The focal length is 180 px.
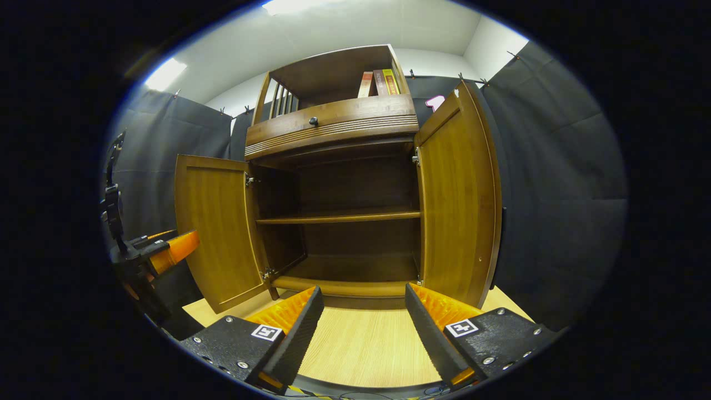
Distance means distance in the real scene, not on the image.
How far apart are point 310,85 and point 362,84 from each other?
7.83 inches

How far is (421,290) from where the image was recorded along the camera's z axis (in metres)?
0.119

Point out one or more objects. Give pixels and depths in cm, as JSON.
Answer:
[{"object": "inner shelf", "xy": [338, 218], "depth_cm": 31.2}]

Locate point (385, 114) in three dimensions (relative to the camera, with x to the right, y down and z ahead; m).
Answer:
(0.050, -0.180, 0.275)

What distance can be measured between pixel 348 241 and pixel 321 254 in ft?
0.359

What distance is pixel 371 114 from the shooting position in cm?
28.0

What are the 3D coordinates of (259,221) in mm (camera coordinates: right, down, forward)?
(-217, 43, 354)

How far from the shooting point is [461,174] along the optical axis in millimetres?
143

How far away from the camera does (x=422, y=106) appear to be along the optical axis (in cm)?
50.6

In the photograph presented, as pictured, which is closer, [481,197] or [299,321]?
[299,321]

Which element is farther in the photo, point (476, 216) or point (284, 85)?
point (284, 85)

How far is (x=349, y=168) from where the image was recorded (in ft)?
1.763

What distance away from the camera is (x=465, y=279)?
135mm

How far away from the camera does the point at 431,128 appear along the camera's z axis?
190mm

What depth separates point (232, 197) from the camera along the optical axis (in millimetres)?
298

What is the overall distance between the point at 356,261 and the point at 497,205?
47.9cm

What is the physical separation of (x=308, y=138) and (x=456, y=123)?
0.848ft

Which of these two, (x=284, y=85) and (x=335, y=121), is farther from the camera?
(x=284, y=85)
